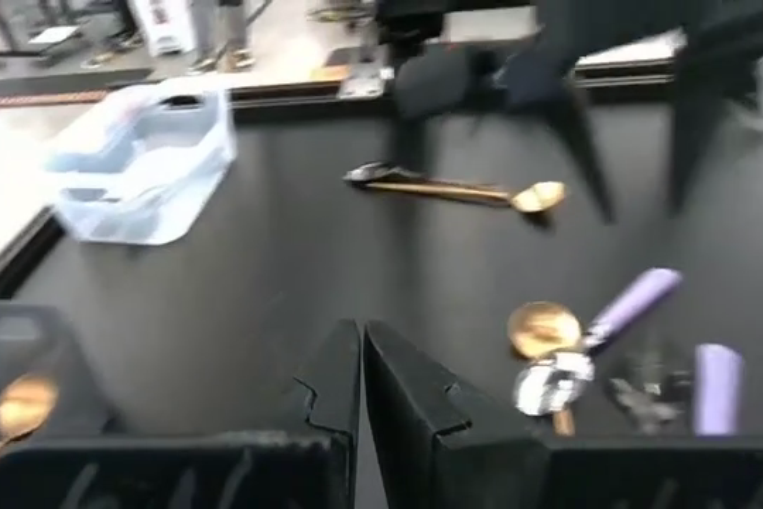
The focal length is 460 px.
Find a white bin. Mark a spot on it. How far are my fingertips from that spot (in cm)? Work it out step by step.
Where the fingertips would meet: at (361, 338), depth: about 11.0 cm
White bin: at (143, 154), depth: about 54.8 cm
Ahead = object depth - fingertip depth = 54.8 - 11.0 = 43.8 cm
Right of the fingertips: about -22.1 cm
Down from the fingertips: about -14.4 cm
Straight-line distance = sqrt(ahead^2 + right^2 + down^2) = sqrt(43.8^2 + (-22.1)^2 + (-14.4)^2) = 51.1 cm
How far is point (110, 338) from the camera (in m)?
0.349
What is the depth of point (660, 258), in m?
0.339
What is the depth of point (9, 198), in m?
2.179
